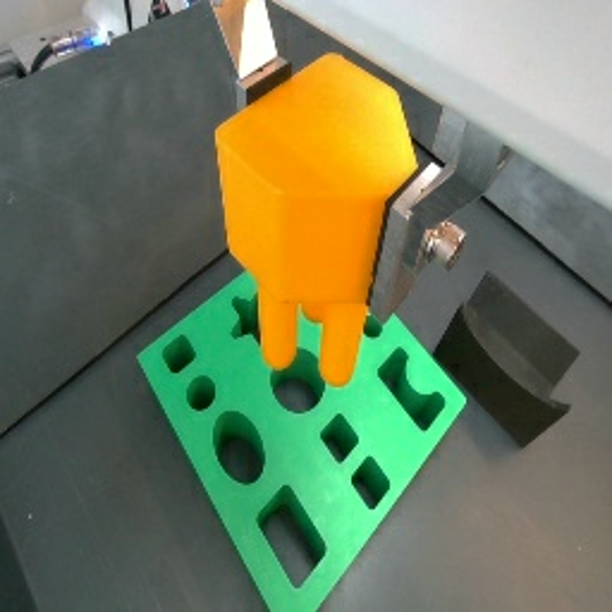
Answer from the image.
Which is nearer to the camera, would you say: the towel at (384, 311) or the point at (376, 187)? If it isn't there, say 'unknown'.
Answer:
unknown
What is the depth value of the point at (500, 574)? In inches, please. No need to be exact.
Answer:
13
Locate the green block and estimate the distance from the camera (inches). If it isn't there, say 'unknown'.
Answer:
(285, 455), 13 inches
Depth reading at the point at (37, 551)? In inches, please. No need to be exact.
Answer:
13
